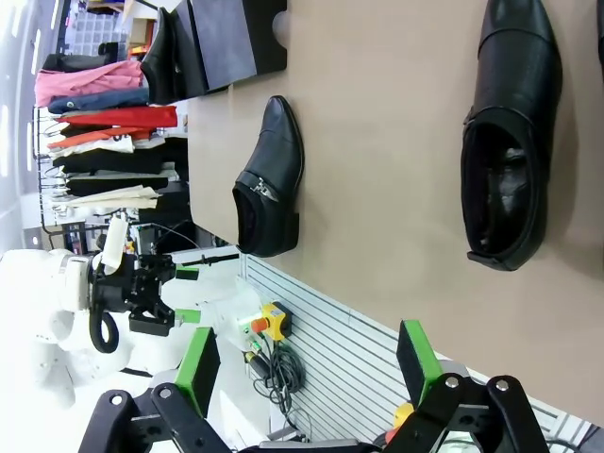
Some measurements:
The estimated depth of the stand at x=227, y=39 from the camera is 55.1 cm.
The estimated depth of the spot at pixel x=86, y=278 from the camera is 40.7 cm.
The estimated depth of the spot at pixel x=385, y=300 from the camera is 45.5 cm.
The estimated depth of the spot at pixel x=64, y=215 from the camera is 174.2 cm.
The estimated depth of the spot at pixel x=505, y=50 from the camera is 22.3 cm.
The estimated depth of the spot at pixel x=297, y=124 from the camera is 55.6 cm.
